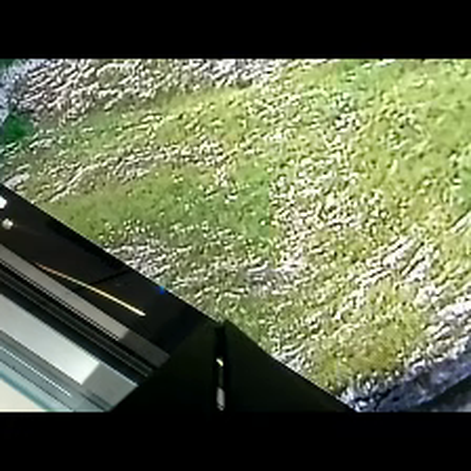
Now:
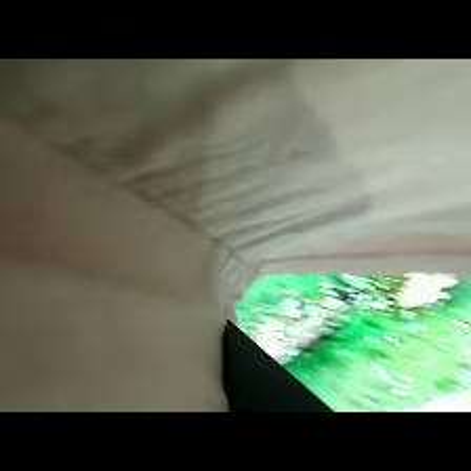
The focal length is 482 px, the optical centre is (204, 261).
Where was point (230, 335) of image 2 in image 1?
on the gripper
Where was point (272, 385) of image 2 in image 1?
on the gripper
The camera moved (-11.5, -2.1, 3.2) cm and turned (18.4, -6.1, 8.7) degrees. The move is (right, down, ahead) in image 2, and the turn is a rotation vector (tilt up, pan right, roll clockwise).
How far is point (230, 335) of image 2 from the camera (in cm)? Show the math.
Match in image 1: it moves with the camera, so can't triangulate
Estimated depth ~ 14.6 cm
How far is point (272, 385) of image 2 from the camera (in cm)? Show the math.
Match in image 1: it moves with the camera, so can't triangulate
Estimated depth ~ 11.1 cm
